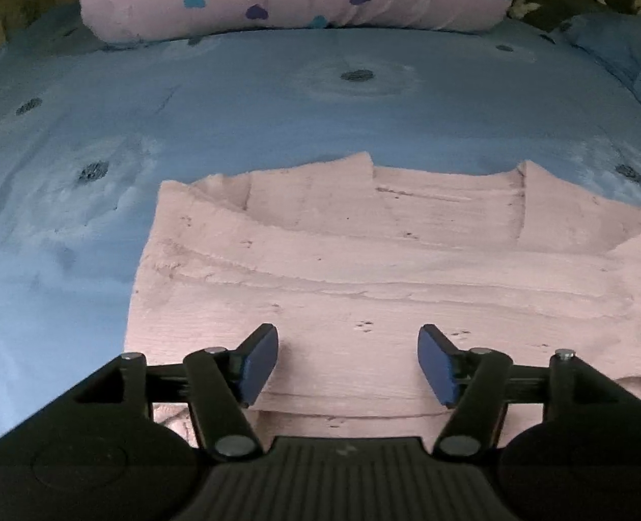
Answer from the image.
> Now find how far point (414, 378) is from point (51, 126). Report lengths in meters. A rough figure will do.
About 0.58 m.
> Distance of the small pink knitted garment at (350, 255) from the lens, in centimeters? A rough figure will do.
I'd say 25 cm.
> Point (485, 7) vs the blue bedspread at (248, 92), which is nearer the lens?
The blue bedspread at (248, 92) is the nearer one.
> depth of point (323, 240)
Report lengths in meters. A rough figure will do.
0.26 m from the camera.
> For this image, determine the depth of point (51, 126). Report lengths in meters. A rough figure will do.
About 0.44 m.
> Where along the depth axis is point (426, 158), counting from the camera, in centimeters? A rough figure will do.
Its depth is about 34 cm.
